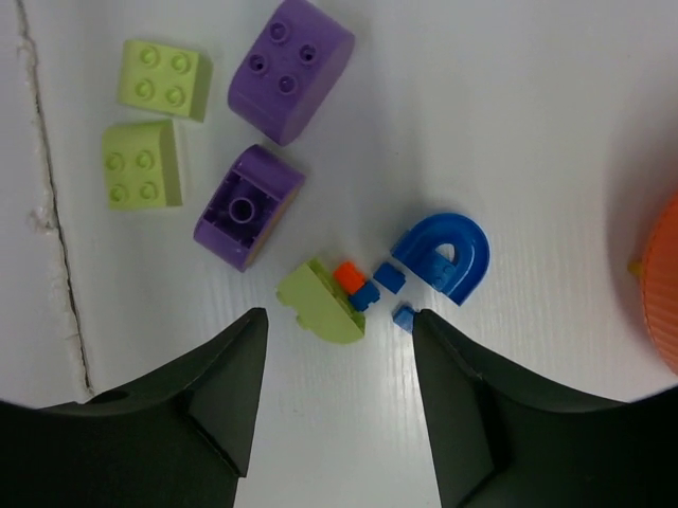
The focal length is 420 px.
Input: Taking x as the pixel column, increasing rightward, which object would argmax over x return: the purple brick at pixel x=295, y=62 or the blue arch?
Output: the blue arch
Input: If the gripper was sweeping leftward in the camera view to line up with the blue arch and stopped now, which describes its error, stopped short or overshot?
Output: overshot
